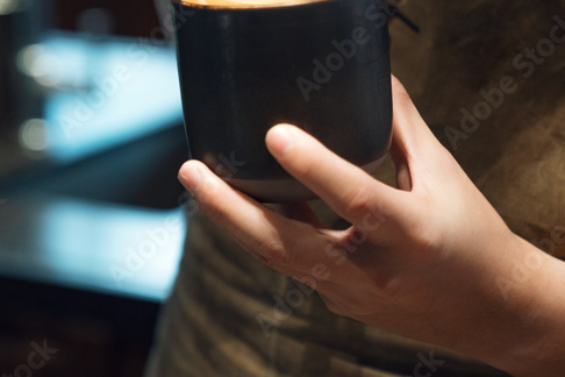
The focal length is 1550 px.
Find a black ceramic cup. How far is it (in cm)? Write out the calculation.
Location: (286, 82)
Edges: (184, 114), (388, 49)
Apparent span = √((388 - 184)² + (114 - 49)²) = 214 px
True span ≈ 9.2 cm
Distance = focal length × true span / apparent span = 1550 × 9.2 / 214 = 66.6 cm
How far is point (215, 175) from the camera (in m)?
0.682
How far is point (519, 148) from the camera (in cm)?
83.5
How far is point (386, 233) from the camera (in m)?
0.666
